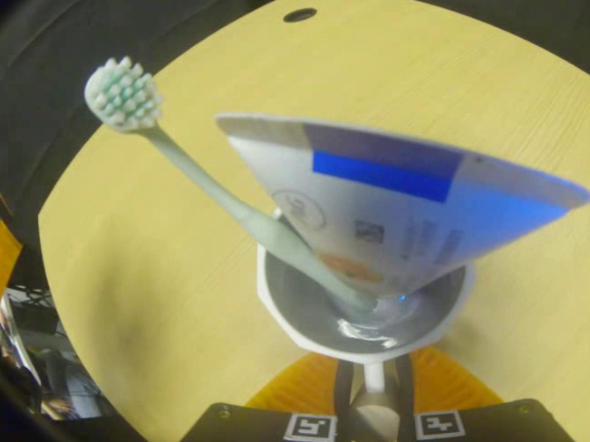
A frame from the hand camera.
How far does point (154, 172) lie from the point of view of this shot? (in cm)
Around 37.2 cm.
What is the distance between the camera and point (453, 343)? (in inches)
Maybe 7.2 in.
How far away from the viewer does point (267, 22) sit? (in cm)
The camera is 44.1 cm from point (267, 22).
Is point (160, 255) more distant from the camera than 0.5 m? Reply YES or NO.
NO
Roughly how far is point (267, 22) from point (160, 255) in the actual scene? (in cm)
Close to 49.7 cm.
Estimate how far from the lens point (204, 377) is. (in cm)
Estimated at 24.2 cm.
